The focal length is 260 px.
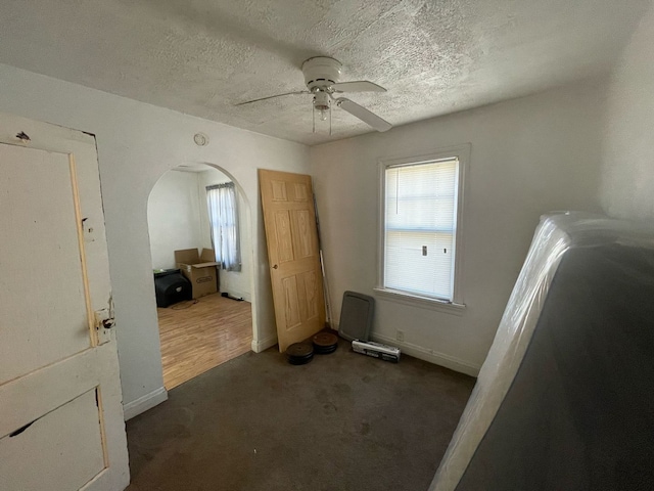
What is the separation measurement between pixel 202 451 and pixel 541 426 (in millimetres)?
2121

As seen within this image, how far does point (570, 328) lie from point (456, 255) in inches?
89.4

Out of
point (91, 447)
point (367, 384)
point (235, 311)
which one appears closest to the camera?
point (91, 447)

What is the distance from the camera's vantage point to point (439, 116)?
244cm

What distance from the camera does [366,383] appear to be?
246 centimetres

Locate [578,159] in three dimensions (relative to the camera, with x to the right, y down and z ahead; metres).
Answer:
(1.83, -0.63, 1.91)

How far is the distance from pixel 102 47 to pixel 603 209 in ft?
10.3

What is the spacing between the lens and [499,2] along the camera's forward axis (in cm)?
111

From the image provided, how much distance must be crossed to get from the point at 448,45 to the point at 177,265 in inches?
218

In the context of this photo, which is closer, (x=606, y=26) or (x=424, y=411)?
(x=606, y=26)

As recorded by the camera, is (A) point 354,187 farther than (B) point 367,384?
Yes

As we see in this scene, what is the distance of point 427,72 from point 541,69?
2.33 feet

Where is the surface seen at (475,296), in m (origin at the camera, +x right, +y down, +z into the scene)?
(1.38, 0.47, 2.43)

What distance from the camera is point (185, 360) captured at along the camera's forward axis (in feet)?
9.50

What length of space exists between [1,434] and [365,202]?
2.96 m

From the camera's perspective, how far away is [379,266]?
3020 millimetres

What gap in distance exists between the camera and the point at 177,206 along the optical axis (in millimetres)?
5270

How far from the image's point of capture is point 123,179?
6.48 ft

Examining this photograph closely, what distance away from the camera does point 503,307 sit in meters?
2.30

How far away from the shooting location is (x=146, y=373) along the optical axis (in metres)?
2.18

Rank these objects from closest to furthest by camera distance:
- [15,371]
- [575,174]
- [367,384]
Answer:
1. [15,371]
2. [575,174]
3. [367,384]

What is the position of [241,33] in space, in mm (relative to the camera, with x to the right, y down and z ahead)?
(-415, -1031, 1274)
